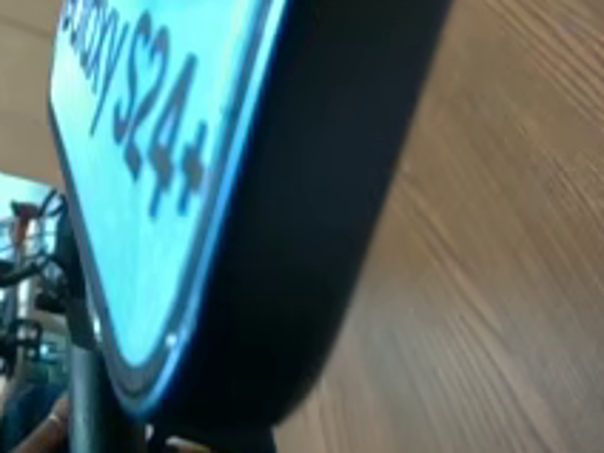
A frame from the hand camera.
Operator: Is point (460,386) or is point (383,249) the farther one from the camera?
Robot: Point (383,249).
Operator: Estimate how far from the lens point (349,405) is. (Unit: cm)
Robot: 67 centimeters.
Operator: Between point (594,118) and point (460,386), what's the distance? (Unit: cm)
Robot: 17 centimeters.
